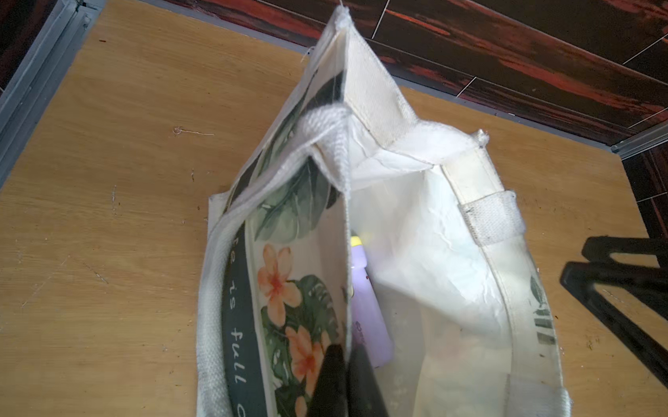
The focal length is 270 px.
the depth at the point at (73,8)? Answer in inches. About 15.5 inches from the camera.
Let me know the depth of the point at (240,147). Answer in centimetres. 38.0 centimetres, roughly.
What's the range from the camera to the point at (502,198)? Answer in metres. The depth is 0.190 metres.
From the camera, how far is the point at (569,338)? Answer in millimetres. I'd say 436 millimetres.
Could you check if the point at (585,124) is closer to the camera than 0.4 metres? No
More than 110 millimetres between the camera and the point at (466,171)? Yes
